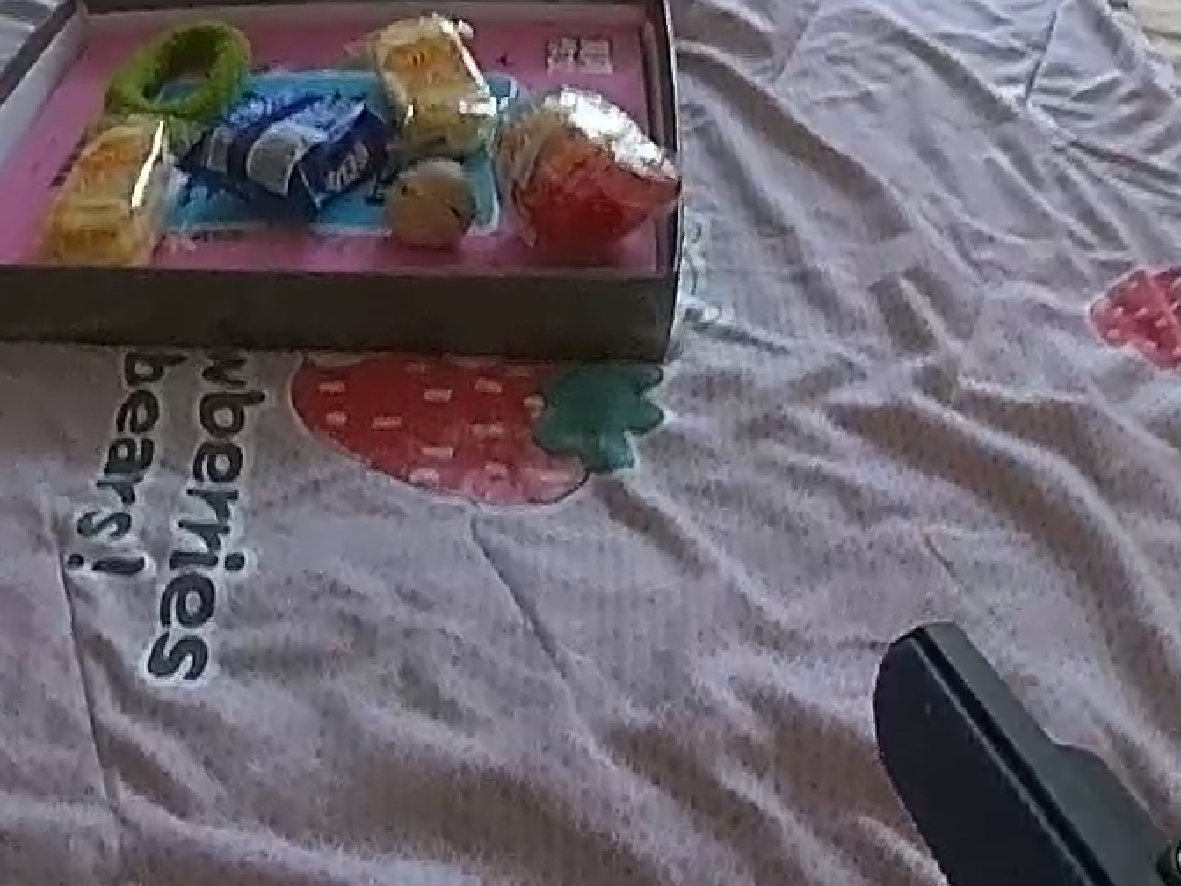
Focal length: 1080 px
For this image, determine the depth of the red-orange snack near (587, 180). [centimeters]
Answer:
The distance between the lens and the red-orange snack near (587, 180) is 35.5 centimeters.
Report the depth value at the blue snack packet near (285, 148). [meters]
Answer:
In camera coordinates, the blue snack packet near (285, 148) has a depth of 0.408 meters.
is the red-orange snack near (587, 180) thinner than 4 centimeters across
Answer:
no
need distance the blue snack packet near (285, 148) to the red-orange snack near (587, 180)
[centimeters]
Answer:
The segment joining the blue snack packet near (285, 148) and the red-orange snack near (587, 180) has a length of 12.2 centimeters.
